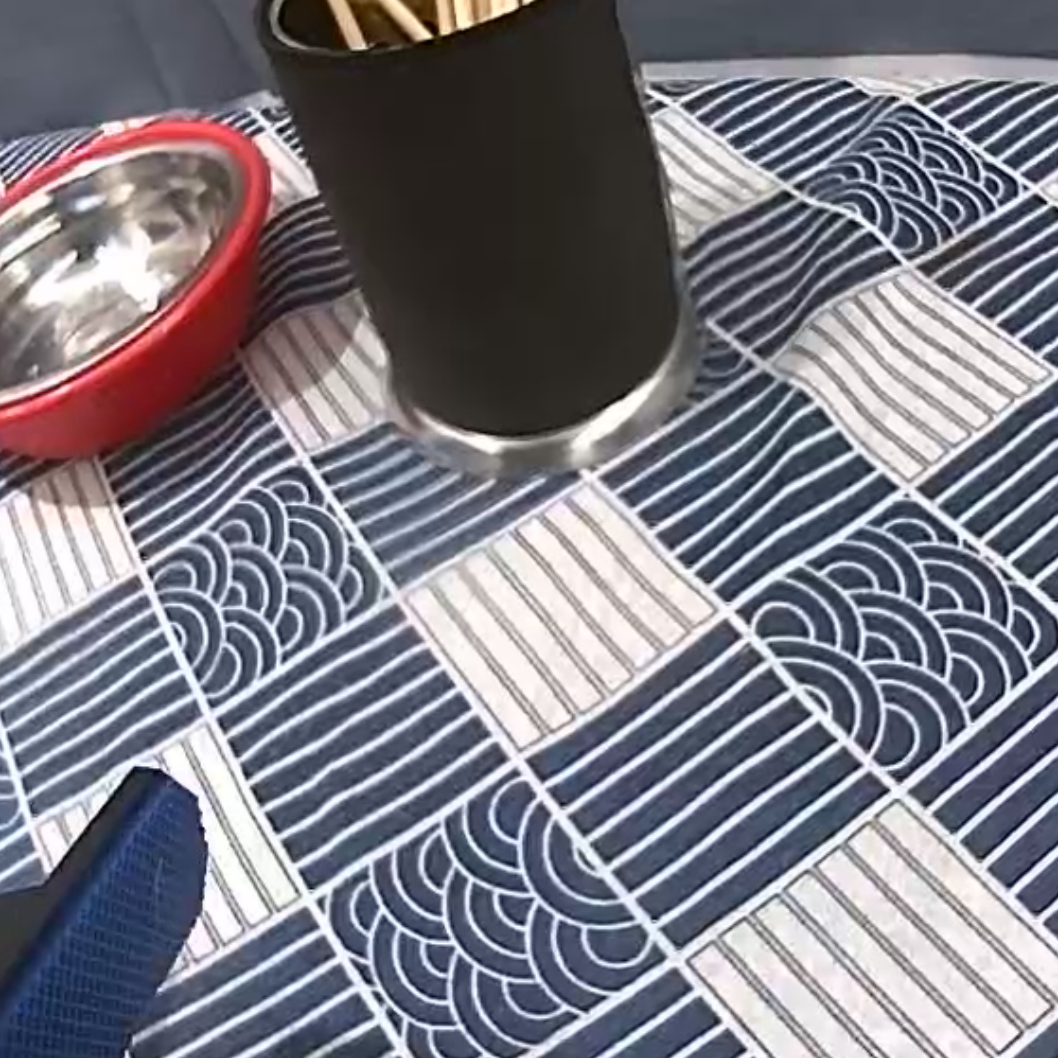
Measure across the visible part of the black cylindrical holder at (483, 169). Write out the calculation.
True size ≈ 9.9 cm
Edge pixels: (340, 238), (655, 158)
Apparent size = √((655 − 340)² + (238 − 158)²) = 325 px
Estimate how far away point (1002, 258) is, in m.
0.43
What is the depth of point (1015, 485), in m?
0.36
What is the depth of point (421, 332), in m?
0.36
